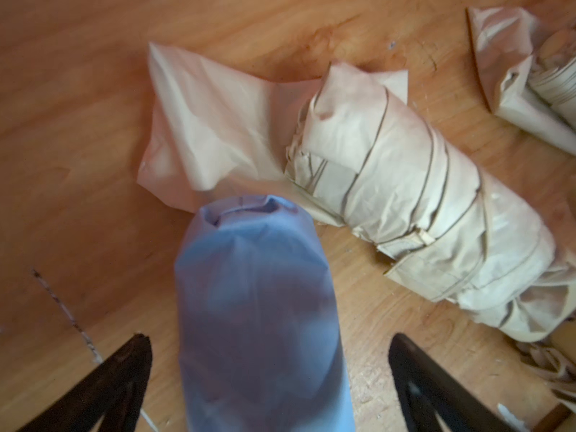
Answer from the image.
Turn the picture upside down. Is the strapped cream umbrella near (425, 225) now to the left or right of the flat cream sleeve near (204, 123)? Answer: left
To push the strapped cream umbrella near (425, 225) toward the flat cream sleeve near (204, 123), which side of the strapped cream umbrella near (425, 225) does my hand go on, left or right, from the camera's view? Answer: right
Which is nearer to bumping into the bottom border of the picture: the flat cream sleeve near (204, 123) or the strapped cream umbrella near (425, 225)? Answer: the strapped cream umbrella
